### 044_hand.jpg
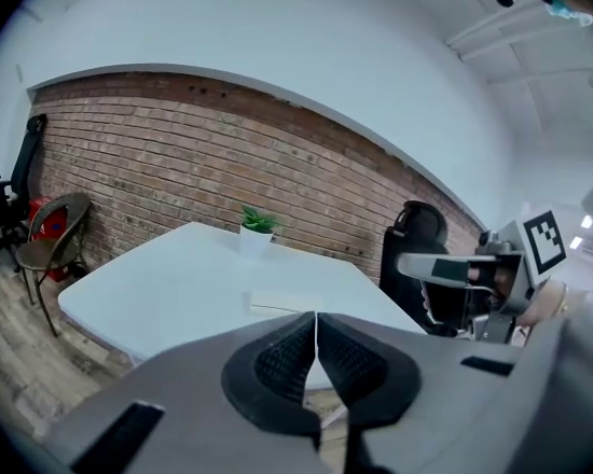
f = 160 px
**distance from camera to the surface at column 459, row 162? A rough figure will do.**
approx. 81 cm

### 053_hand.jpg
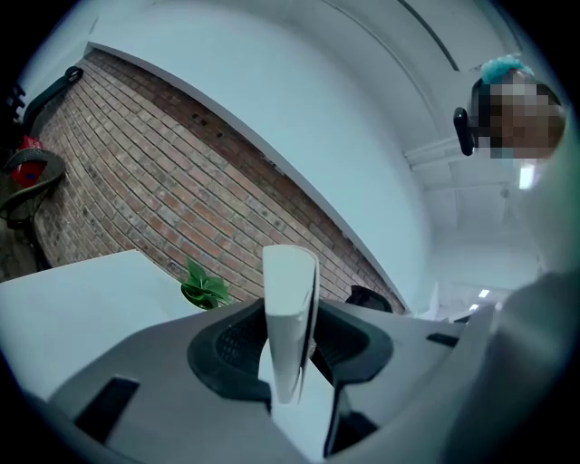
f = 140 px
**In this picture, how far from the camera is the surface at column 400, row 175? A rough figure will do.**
approx. 115 cm

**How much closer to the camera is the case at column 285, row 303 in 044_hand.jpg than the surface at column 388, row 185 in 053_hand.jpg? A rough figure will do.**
66 cm

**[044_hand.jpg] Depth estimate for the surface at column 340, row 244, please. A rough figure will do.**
approx. 97 cm

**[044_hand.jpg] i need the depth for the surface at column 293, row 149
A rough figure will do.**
approx. 78 cm

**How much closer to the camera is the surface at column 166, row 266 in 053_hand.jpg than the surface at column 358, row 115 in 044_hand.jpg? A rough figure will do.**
15 cm

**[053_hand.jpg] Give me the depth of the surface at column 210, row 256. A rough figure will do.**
approx. 59 cm

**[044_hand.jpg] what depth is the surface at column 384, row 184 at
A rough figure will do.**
approx. 91 cm

